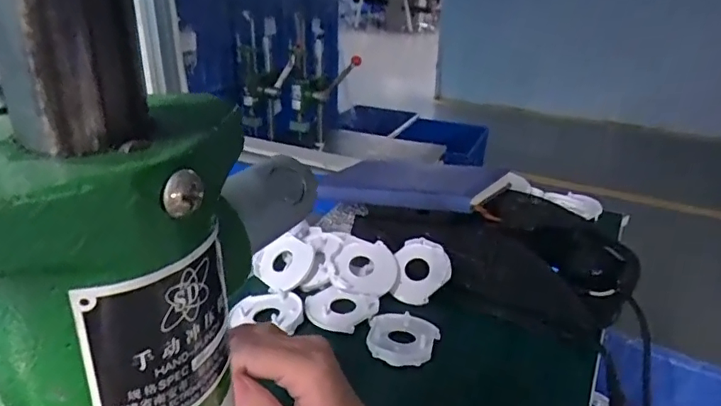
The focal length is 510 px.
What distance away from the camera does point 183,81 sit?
3.395ft

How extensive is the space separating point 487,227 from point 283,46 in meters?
1.12

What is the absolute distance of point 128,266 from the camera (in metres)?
0.08

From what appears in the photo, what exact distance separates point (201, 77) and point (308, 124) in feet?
1.16

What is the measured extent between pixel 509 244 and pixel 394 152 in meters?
1.47

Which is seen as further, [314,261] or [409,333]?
[314,261]

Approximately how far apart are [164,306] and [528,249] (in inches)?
19.73

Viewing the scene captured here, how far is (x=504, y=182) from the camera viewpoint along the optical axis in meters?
0.65

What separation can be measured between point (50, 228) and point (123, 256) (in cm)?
1.2

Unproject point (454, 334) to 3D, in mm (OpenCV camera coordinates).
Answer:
(91, 127, 496)

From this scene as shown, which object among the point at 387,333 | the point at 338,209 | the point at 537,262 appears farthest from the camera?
the point at 338,209

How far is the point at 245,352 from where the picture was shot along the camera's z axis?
256mm

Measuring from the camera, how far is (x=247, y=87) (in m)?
1.57

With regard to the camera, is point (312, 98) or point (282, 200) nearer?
point (282, 200)

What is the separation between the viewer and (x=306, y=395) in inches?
10.04

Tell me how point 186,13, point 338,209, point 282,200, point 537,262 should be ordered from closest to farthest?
1. point 282,200
2. point 537,262
3. point 338,209
4. point 186,13

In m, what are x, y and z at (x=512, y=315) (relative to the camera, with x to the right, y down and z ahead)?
(0.147, 0.109, 0.497)

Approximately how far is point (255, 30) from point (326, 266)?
46.04 inches

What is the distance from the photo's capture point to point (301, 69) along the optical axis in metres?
1.48

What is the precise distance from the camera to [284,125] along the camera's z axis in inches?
62.71

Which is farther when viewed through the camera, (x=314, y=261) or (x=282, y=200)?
(x=314, y=261)

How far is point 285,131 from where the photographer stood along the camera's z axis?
1.63 meters

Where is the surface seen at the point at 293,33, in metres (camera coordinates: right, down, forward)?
(-0.188, -0.478, 1.446)
